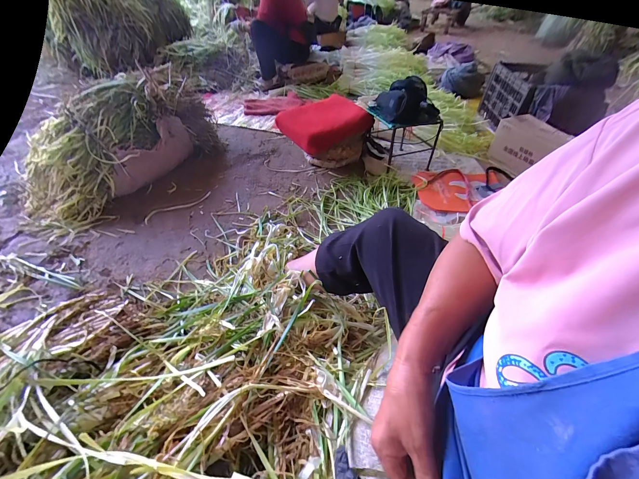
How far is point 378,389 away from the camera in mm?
489

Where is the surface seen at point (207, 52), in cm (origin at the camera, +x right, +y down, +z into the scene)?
(-89.4, -149.6, 220.2)

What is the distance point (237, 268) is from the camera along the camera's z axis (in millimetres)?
785

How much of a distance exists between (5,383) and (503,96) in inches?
90.97

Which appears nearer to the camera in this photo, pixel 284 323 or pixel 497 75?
pixel 284 323

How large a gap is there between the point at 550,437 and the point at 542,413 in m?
0.012

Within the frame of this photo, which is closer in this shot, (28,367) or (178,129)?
(28,367)

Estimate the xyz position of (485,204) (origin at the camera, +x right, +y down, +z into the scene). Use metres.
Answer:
(0.217, -0.046, 0.360)

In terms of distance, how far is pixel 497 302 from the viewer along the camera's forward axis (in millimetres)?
230

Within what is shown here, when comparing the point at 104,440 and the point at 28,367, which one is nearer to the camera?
the point at 104,440

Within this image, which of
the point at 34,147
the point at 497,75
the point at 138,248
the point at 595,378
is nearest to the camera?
the point at 595,378

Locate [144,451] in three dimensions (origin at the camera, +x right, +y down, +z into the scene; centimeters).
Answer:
(-26.1, 31.6, 40.9)

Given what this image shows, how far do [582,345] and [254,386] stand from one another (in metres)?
0.458

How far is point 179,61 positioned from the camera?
7.392 feet

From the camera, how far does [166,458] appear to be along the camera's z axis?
1.317ft

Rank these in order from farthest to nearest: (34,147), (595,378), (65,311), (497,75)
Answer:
(497,75) → (34,147) → (65,311) → (595,378)

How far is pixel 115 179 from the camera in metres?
1.074

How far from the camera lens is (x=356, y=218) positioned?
3.494ft

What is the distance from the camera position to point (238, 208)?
1.117 m

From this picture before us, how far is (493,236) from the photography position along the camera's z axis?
306 millimetres

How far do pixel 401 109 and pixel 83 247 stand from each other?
1.277 m

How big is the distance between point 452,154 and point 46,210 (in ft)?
6.008

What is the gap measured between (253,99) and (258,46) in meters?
0.440
